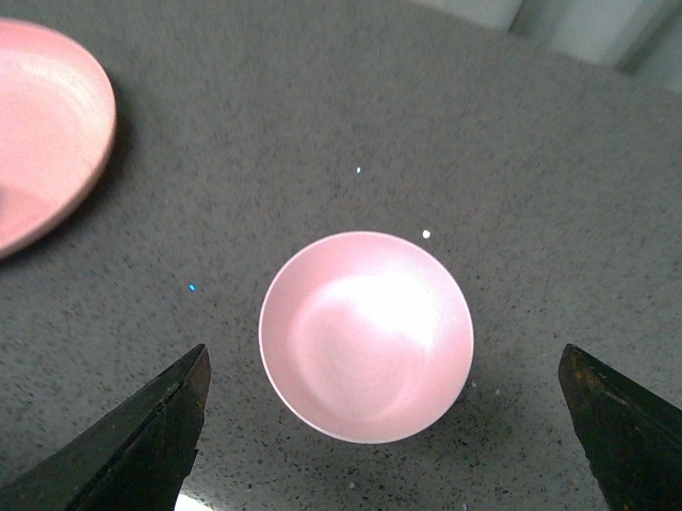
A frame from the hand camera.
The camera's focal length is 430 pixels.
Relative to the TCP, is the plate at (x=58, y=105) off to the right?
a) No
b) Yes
a) No
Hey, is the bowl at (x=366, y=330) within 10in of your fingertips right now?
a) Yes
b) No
a) Yes
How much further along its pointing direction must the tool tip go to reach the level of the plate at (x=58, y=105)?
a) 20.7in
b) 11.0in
b) 11.0in
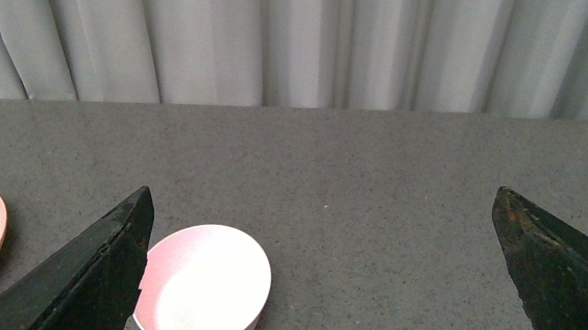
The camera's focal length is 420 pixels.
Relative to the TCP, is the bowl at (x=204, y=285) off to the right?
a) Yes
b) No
b) No
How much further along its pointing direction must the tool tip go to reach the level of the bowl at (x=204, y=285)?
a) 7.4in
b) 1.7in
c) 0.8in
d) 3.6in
a) 7.4in
